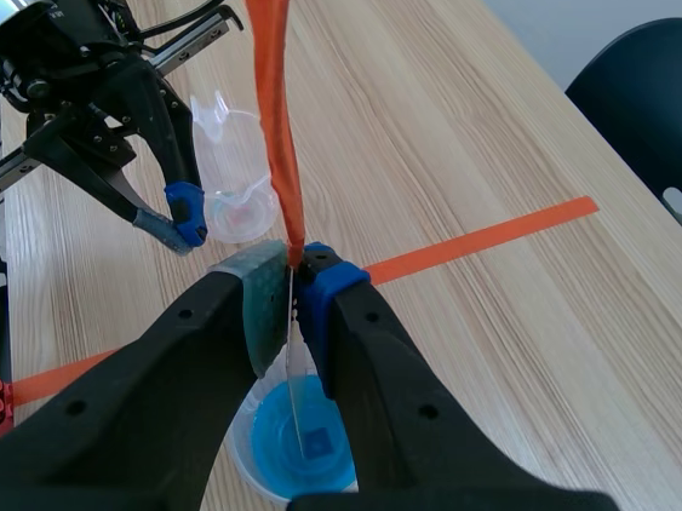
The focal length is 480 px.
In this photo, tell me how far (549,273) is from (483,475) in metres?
0.402

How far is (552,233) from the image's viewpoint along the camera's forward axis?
443 mm

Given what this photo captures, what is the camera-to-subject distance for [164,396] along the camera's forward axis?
2.92 inches

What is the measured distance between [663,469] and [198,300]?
1.289 ft

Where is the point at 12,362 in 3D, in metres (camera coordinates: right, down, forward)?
(-0.266, 0.087, 0.379)

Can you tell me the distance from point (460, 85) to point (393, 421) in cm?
54.5

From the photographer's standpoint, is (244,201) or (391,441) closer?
(391,441)

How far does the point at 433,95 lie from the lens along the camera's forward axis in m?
0.538

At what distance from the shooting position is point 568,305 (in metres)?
0.407

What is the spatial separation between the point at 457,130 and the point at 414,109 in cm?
5.3

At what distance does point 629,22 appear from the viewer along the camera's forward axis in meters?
0.898

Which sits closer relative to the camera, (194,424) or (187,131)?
(194,424)

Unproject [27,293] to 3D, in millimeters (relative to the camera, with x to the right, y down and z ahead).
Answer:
(-276, 34, 411)

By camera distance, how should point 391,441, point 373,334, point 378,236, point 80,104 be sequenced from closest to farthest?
point 391,441, point 373,334, point 80,104, point 378,236

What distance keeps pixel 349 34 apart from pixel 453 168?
24.4cm

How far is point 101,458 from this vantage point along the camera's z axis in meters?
0.060

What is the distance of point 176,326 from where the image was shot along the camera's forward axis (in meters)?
0.082

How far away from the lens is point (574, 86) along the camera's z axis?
58.6 centimetres

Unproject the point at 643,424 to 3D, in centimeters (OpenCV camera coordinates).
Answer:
(23.0, 12.9, 35.9)

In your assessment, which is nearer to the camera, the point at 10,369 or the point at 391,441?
the point at 391,441

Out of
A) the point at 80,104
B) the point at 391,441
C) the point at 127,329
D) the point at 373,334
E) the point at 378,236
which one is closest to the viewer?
the point at 391,441

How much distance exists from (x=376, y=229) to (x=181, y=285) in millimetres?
183

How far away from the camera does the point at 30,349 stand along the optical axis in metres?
0.386
